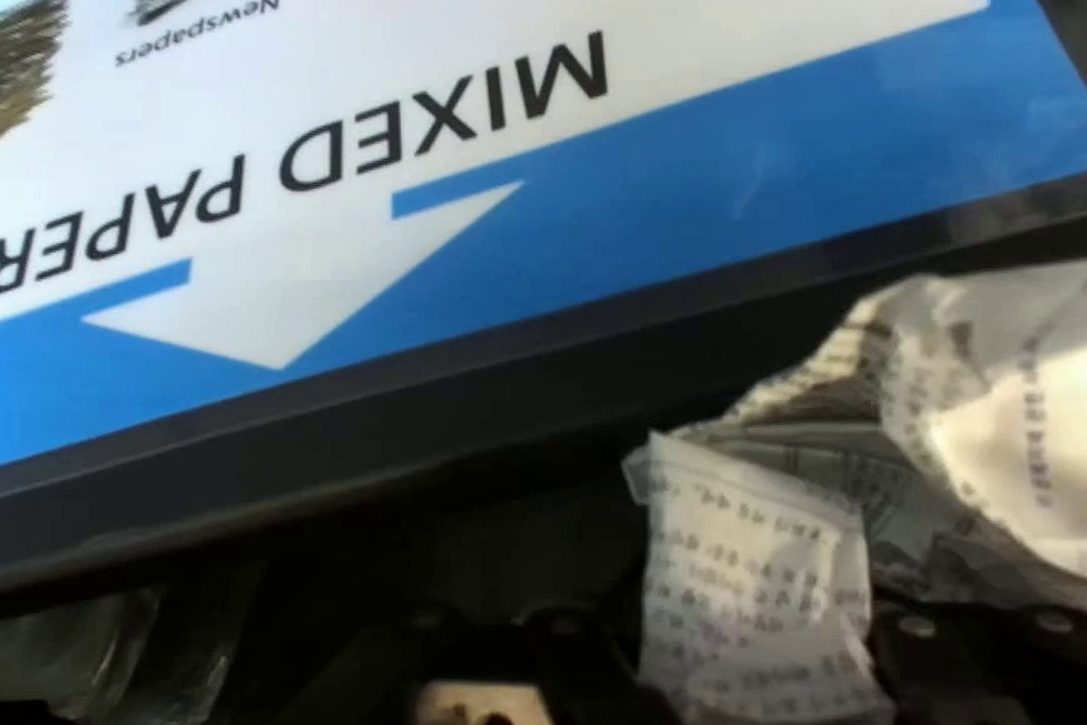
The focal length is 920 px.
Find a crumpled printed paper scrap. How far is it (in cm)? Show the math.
Position in the image: (765, 588)
Endpoints: (641, 610), (873, 616)
Apparent span = √((873 - 641)² + (616 - 610)²) = 232 px
True span ≈ 2.9 cm
Depth = focal length · true span / apparent span = 920 · 2.9 / 232 = 11.5 cm
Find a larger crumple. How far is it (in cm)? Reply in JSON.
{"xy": [1082, 451], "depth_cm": 10.7}
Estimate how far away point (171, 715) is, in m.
0.343
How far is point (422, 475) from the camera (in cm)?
15.4
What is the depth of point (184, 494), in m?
0.165
